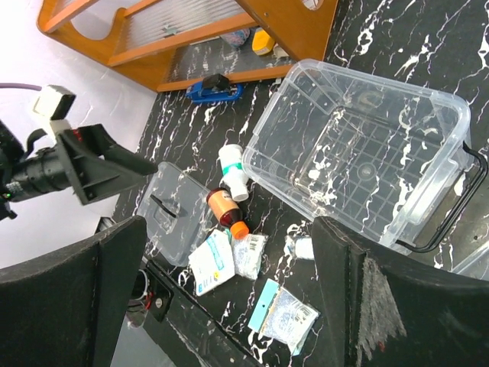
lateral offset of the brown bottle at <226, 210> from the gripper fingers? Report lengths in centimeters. Something like 2.0cm to the left.
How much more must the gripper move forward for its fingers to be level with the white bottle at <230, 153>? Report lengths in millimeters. Close to 308mm.
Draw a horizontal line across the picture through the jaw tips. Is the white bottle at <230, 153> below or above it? In the picture, the white bottle at <230, 153> is above the jaw tips.
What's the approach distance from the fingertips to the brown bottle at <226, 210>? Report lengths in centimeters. That'd be 21.3cm.
